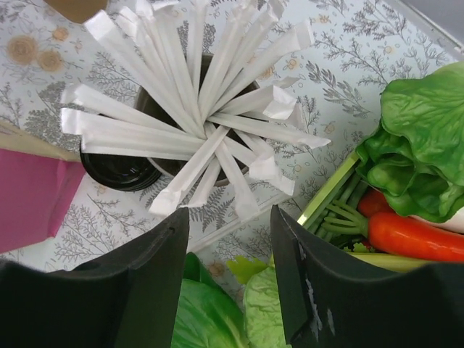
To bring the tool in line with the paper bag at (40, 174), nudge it left.
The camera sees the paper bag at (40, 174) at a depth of 28.4 cm.
